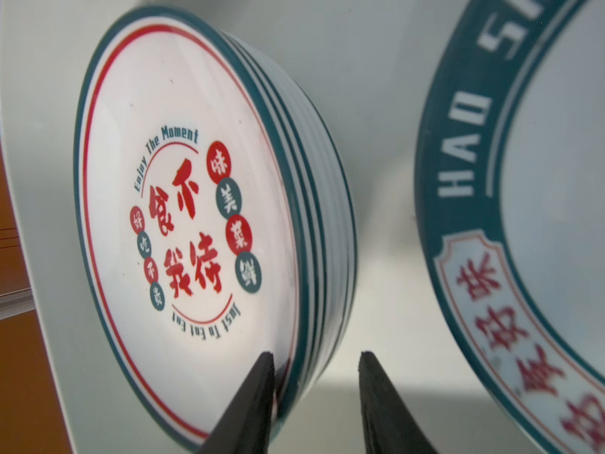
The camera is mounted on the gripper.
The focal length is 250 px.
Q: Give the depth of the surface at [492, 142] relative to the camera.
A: 3.0 in
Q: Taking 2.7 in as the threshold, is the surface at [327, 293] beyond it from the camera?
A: Yes
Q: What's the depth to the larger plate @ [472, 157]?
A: 3.1 in
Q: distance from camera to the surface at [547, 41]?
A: 2.6 in
